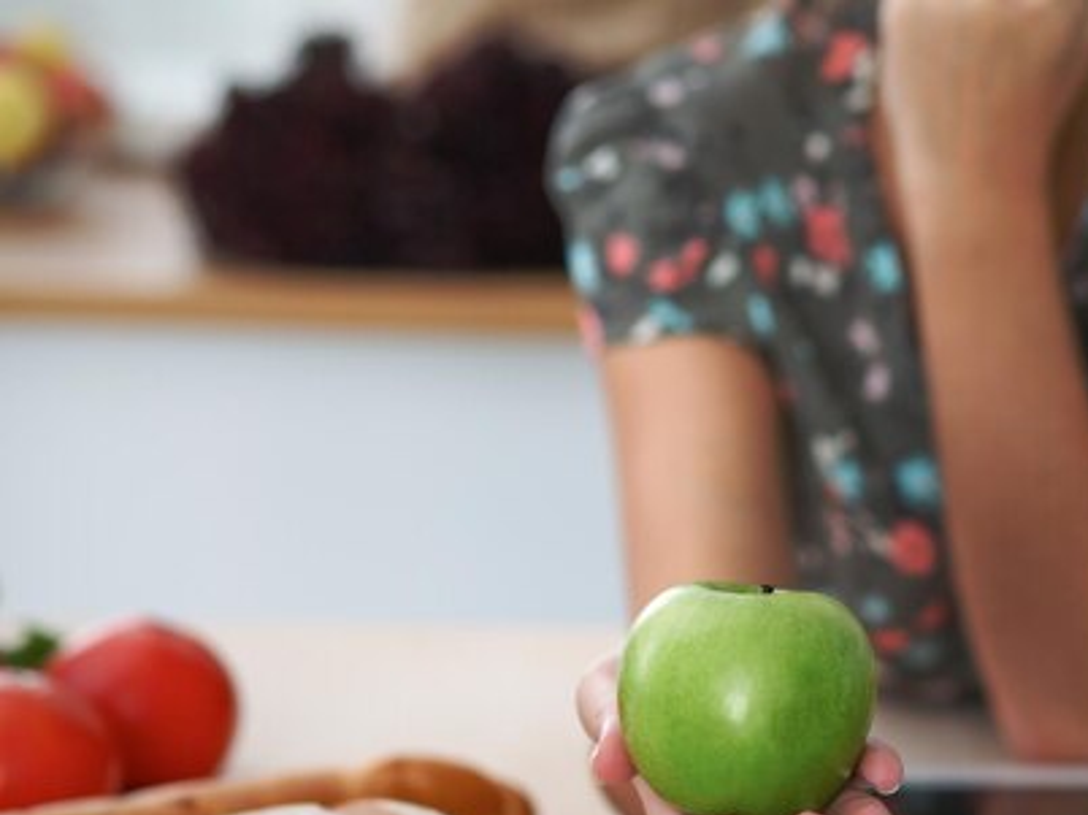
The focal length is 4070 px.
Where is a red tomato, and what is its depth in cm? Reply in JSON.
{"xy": [155, 699], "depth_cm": 192.5}
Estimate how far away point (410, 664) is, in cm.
219.9
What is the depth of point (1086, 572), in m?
2.116
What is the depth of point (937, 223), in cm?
211.0
